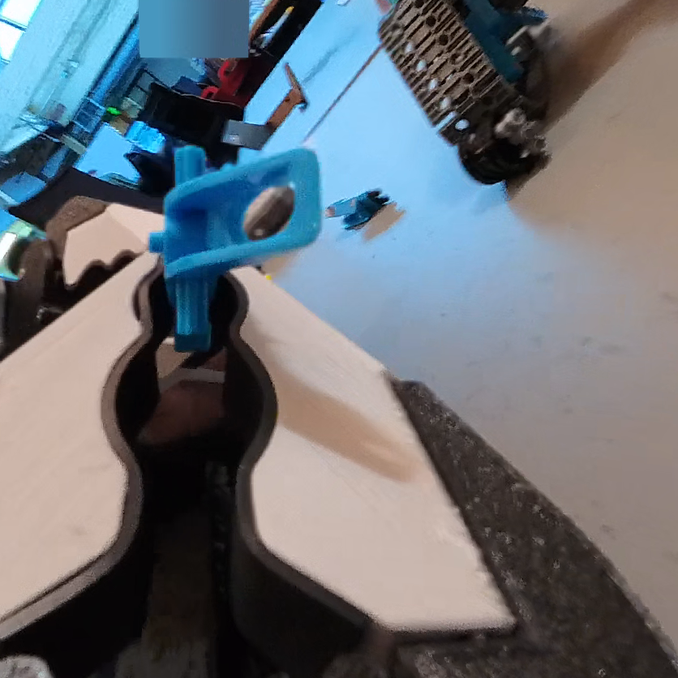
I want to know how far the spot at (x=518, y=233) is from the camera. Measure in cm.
29.4
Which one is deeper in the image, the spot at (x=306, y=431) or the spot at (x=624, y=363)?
spot at (x=624, y=363)
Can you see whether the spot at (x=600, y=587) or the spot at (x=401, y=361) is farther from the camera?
spot at (x=401, y=361)
